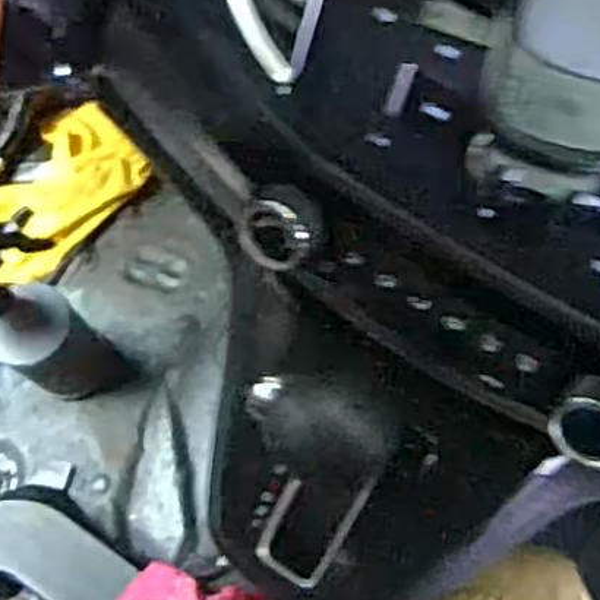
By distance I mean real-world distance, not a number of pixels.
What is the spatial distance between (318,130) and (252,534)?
24.7cm

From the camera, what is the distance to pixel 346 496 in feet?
1.67

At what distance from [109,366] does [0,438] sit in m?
0.16

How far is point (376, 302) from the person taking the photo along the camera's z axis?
1.497ft

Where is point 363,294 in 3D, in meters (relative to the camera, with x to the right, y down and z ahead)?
(0.033, -0.003, 0.458)

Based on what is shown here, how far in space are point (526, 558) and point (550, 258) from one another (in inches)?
11.62

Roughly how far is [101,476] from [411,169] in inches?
28.09

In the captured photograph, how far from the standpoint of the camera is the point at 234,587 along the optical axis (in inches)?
34.86

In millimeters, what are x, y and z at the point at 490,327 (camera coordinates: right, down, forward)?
(92, 13, 425)

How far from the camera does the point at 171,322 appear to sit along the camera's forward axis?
1.10 m

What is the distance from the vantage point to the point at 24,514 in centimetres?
93.7

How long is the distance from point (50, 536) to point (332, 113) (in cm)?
67.2

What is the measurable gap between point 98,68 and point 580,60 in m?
0.35

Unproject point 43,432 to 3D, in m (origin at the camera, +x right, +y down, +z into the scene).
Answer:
(-0.297, 0.155, 1.079)

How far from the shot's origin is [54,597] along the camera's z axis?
943 mm

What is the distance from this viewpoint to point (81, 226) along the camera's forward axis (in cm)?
111.9

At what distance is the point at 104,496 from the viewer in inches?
40.07

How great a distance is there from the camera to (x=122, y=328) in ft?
3.61
